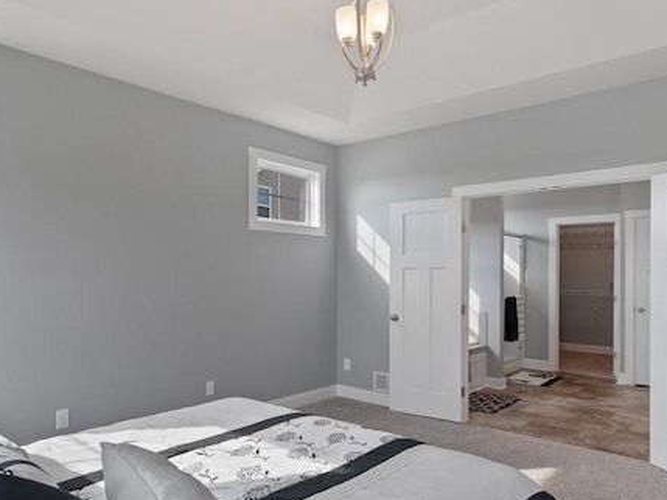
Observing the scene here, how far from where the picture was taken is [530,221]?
7.70m

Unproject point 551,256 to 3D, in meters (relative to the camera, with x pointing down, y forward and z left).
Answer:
(0.12, 7.47, -3.16)

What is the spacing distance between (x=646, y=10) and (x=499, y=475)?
3.04 m

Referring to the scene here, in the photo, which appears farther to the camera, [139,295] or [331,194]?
[331,194]

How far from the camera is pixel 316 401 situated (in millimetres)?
5244

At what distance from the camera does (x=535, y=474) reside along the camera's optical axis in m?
3.35

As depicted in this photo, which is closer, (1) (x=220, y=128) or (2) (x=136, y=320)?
(2) (x=136, y=320)

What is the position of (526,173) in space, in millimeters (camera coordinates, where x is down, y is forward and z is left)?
(-651, 4460, -1655)

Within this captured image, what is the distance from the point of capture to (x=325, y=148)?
5.60 metres

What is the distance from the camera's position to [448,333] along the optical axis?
4.73m

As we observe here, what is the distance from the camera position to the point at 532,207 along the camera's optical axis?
7.66 metres

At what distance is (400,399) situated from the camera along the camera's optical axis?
196 inches

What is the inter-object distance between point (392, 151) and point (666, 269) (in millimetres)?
2676

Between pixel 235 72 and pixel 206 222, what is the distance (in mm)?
1266

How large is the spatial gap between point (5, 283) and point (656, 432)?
4.49m

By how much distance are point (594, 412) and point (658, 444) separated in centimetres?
149

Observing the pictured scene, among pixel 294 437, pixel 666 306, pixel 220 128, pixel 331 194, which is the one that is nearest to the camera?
pixel 294 437

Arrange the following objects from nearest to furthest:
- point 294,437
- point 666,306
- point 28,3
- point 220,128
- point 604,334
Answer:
point 294,437 < point 28,3 < point 666,306 < point 220,128 < point 604,334

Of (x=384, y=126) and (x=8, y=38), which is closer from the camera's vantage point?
(x=8, y=38)

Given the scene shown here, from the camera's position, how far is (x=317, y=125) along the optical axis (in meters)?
4.91

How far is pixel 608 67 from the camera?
12.0 feet

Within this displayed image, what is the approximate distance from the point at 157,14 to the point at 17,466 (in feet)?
9.16

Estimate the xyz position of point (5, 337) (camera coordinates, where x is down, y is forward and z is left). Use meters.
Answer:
(0.55, 3.05, 2.06)
